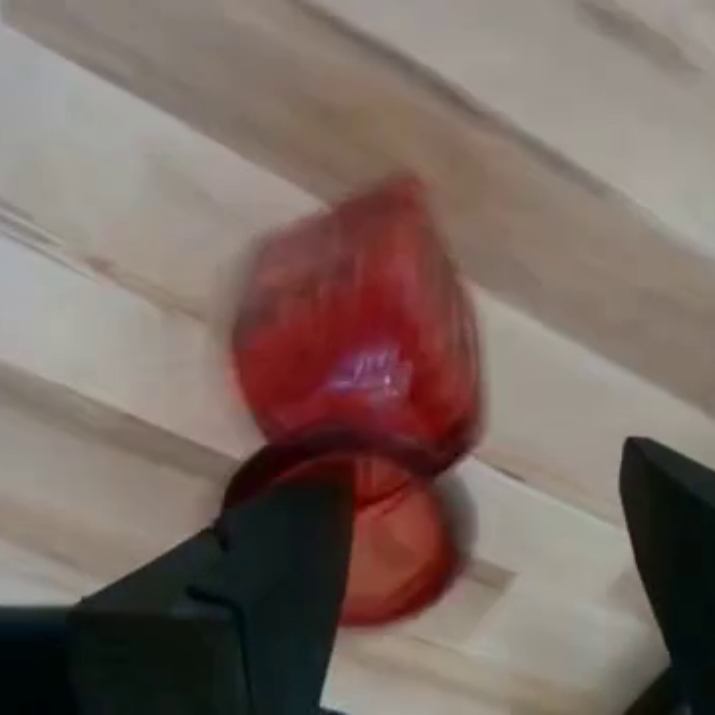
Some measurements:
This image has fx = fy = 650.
sideways + vertical offset from gripper axis to the red vase at (358, 378)

2.4 cm left, 0.9 cm up.

How far in front of the end effector tip, along its axis, is the red vase at (358, 378)?

1.7 cm.

